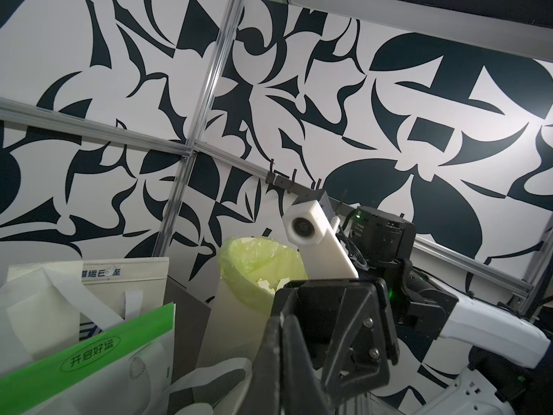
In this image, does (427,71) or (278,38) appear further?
(278,38)

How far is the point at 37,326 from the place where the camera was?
282 millimetres

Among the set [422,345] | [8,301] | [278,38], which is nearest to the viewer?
[8,301]

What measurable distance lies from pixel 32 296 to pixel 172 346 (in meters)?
0.171

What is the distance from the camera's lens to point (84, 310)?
293 millimetres

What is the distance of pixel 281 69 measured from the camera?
2.346 feet

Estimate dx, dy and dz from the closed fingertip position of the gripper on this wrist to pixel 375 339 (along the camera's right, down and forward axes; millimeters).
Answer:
(76, 48, 85)

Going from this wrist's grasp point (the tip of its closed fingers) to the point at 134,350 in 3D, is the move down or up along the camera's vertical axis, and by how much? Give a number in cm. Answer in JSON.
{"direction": "down", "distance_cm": 11.0}

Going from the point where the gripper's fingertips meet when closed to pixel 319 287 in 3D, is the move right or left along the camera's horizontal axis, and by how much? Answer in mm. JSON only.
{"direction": "right", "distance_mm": 37}

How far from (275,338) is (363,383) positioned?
127mm

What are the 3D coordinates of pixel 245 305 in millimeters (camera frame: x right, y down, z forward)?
(-53, 157, 407)

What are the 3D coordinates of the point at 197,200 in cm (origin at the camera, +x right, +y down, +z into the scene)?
(-28.7, -2.7, 84.5)

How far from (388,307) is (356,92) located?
0.611 meters

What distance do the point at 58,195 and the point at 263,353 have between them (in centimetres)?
67.5

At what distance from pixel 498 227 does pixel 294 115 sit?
1.983 ft

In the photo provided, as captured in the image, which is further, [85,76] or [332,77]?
[332,77]

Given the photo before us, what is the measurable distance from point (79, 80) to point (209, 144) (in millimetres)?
389

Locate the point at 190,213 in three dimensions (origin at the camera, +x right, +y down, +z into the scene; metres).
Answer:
(-0.316, 0.018, 0.857)

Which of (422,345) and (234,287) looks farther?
(422,345)

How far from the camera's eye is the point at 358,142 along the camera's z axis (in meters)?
0.661

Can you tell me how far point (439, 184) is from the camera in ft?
1.988

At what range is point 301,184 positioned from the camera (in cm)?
72.0

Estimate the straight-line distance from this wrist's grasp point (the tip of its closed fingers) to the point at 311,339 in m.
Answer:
0.129

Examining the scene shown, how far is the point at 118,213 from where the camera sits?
27.06 inches

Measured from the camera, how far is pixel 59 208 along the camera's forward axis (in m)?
0.543

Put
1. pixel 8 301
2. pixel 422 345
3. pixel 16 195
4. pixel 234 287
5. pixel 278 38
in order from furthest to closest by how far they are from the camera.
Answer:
pixel 278 38, pixel 422 345, pixel 16 195, pixel 234 287, pixel 8 301

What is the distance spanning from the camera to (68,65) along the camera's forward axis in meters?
0.439
